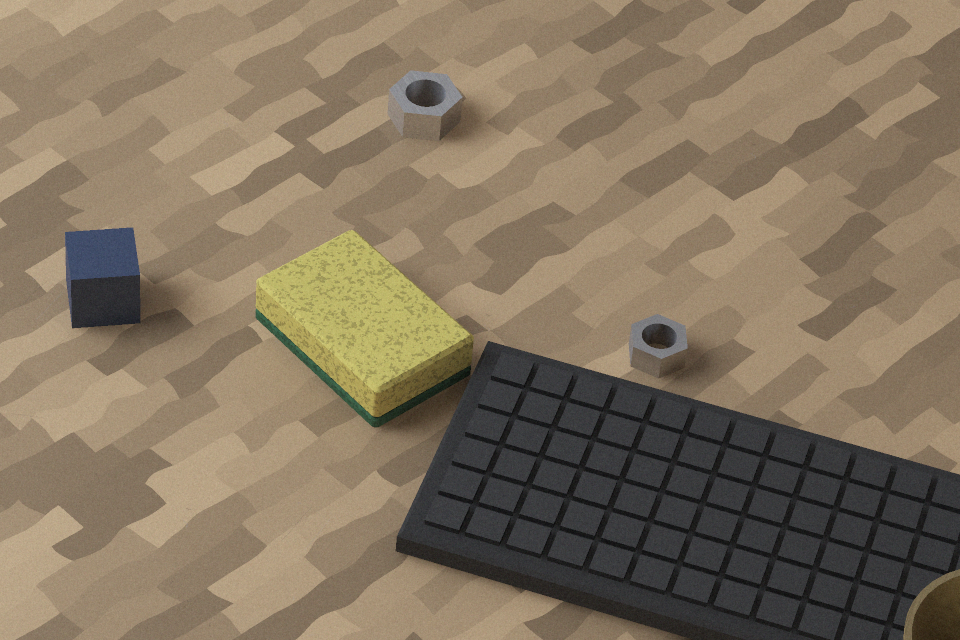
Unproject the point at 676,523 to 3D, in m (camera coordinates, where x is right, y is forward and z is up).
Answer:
(0.087, 1.497, -0.090)

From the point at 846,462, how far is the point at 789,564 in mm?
69

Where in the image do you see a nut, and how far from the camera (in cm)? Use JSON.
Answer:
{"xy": [661, 335], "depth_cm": 159.5}

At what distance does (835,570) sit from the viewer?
1484 mm

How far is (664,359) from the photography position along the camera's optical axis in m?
1.57

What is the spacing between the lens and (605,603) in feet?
4.83

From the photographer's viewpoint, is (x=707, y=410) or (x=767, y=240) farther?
(x=767, y=240)

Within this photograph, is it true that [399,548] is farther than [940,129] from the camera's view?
No

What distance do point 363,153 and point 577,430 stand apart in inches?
8.76

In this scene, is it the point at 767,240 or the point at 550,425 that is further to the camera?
the point at 767,240

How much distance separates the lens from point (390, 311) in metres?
1.56

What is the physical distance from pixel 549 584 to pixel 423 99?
0.33 meters

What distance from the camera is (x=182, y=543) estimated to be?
58.72 inches

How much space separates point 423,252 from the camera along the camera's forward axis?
1.63 meters

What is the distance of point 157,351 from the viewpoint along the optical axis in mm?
1573

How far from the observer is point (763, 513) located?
1.50 meters

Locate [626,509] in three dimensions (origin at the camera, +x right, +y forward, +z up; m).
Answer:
(0.065, 1.501, -0.084)

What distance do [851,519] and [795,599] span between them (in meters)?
0.05
